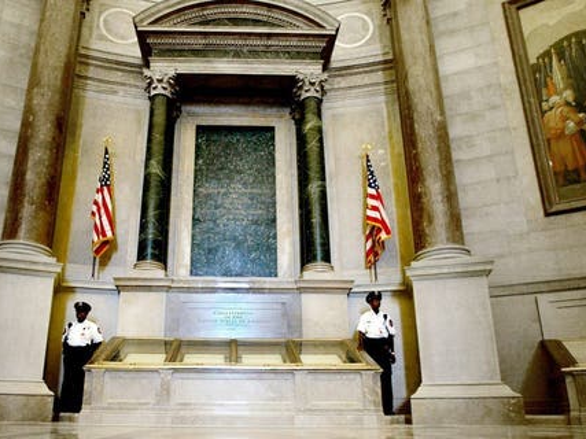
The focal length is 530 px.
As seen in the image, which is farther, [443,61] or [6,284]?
[443,61]

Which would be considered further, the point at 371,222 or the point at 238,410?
the point at 371,222

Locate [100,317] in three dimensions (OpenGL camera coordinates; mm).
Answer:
(-3193, -1635, -8458)

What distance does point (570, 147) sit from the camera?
896 cm

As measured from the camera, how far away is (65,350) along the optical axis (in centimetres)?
670

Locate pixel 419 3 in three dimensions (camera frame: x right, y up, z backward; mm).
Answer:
(2205, 3816, -9563)

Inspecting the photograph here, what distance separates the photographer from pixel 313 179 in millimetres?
9522

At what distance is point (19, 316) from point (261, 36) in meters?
6.53

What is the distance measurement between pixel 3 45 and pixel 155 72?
281cm

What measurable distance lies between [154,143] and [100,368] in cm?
471

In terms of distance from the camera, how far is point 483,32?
1008 cm

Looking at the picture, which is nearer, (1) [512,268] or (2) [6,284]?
(2) [6,284]

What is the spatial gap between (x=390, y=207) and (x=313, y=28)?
3.67 metres

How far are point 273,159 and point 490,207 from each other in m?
3.99

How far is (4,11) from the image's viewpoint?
9.37m

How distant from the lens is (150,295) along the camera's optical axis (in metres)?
8.39

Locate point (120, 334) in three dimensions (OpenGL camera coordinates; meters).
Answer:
(-2.76, -1.84, -8.17)

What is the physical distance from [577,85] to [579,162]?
1.31 metres

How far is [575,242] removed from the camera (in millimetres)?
8503

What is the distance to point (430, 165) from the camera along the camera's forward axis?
8.36 meters

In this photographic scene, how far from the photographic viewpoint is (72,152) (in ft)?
30.9
